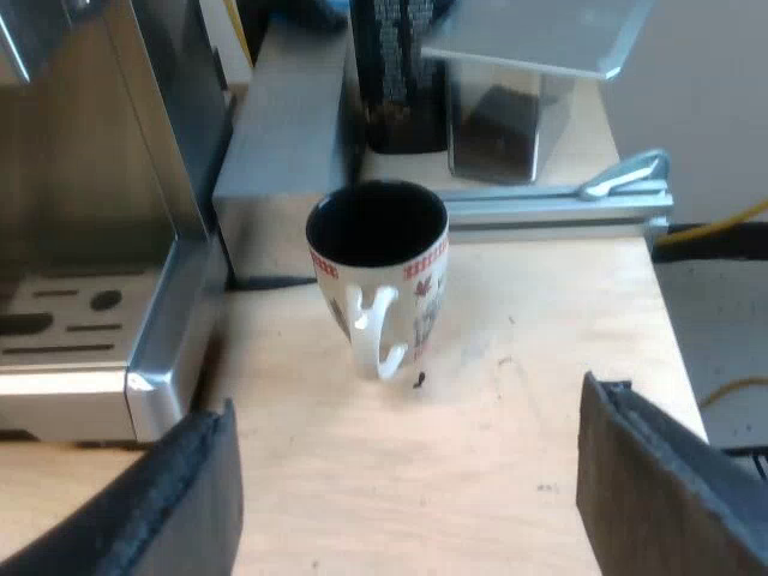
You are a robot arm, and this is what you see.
Of the dark container and the white patterned mug, the one in front from the camera's view is the white patterned mug.
Edge to edge, the white patterned mug spans 0.075 metres.
In real life, the white patterned mug is about 0.120 metres long.
In this image, the depth of the metal block is roughly 0.528 metres.
